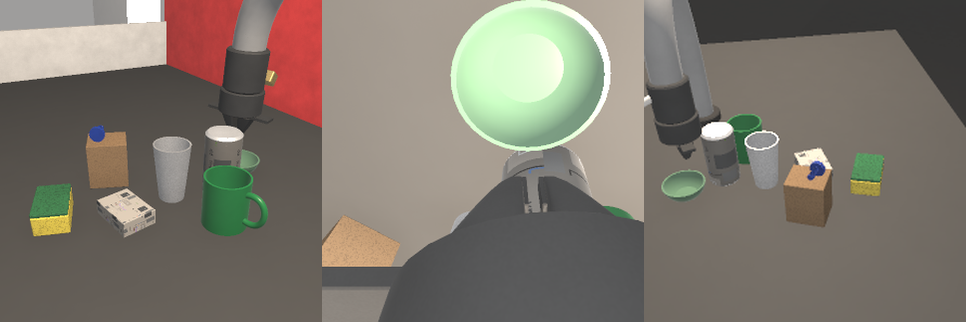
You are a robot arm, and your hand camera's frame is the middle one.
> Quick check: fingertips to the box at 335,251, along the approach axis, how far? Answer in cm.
6.0
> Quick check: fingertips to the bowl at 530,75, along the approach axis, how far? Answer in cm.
8.4
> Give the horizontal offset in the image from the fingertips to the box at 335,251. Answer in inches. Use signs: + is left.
6.4
